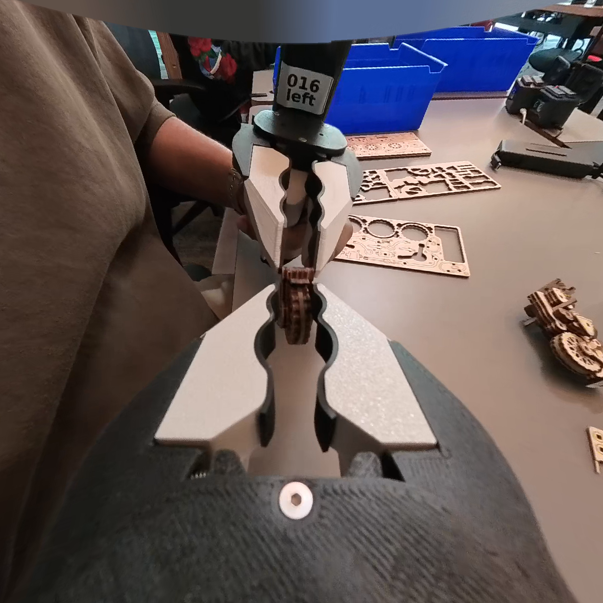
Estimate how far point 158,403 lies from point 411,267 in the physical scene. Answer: approx. 297 mm
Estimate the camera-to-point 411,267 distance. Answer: approx. 313 mm
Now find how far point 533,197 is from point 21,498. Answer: approx. 606 mm
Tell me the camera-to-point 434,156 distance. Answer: approx. 504 mm
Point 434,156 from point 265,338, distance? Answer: approx. 545 mm
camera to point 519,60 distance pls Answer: approx. 715 mm
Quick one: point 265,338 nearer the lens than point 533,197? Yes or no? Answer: yes
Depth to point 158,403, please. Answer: approx. 70 mm
